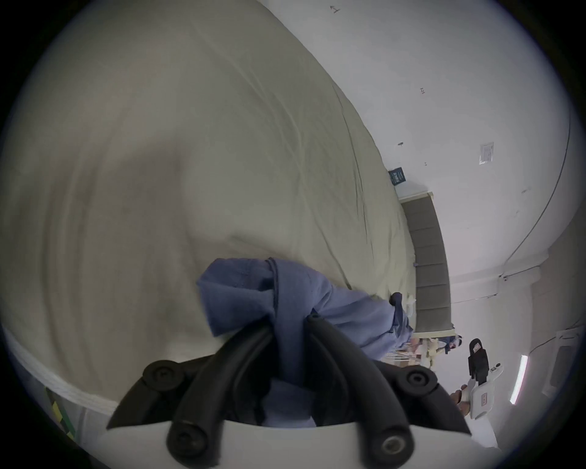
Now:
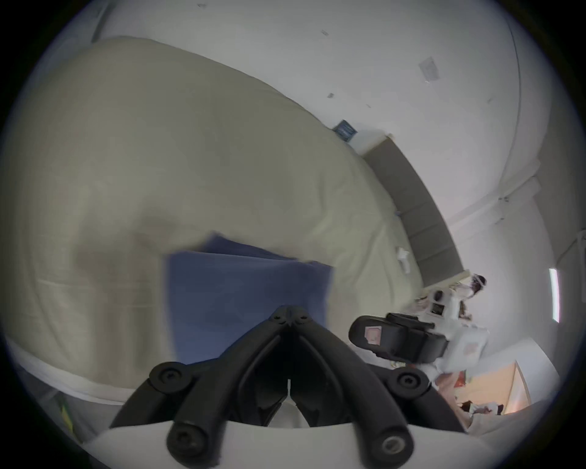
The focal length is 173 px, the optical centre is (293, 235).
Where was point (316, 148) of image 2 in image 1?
[386, 194]
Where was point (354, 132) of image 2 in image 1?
[403, 180]
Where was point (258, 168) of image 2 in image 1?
[371, 213]
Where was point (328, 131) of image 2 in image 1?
[388, 174]
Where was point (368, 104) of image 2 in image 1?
[426, 162]
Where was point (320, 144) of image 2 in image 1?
[387, 190]
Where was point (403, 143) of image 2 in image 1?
[438, 203]
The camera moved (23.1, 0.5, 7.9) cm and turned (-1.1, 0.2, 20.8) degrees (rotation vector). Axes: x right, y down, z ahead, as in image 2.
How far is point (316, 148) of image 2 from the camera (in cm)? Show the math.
Match in image 1: (386, 194)
Lens distortion: too large to triangulate
Depth by eye ≈ 61.4 cm
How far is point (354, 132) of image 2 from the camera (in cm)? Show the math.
Match in image 1: (403, 180)
Lens distortion: too large to triangulate
Depth by eye ≈ 116.7 cm
